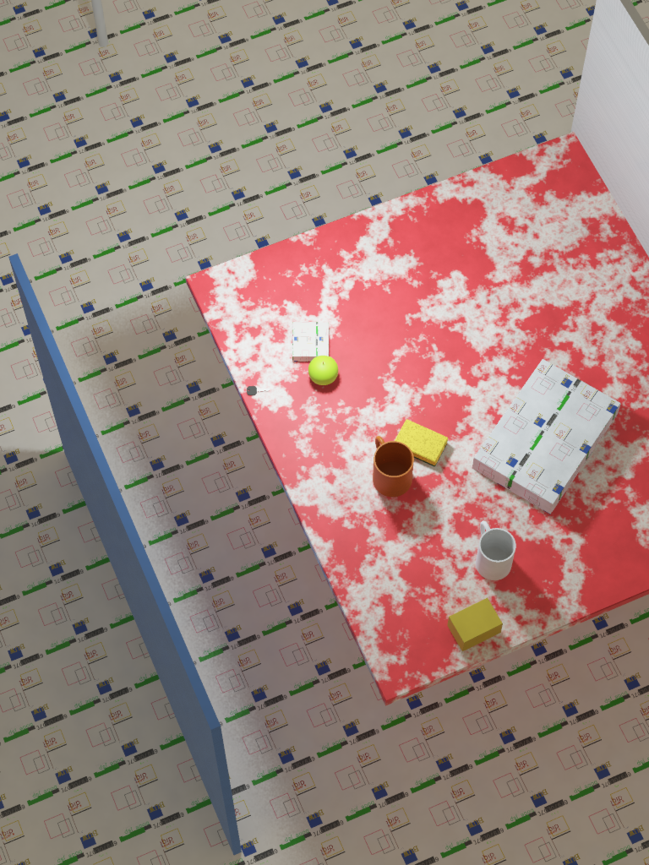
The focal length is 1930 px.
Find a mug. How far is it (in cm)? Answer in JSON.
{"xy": [392, 467], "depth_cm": 420.3}
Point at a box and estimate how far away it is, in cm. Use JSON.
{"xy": [475, 624], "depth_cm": 399.0}
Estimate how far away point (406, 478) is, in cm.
411.2
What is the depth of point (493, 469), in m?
4.144
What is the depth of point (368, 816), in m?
4.532
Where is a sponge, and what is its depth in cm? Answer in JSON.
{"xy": [422, 442], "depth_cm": 420.4}
